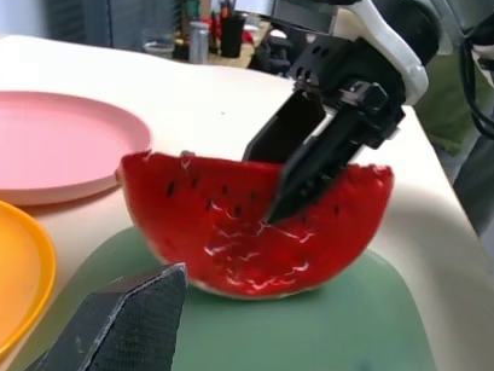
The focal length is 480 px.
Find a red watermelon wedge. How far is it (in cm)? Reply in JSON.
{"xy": [197, 207], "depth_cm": 26.5}
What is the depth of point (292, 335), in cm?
26.7
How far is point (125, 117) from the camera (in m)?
0.453
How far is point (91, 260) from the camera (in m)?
0.293
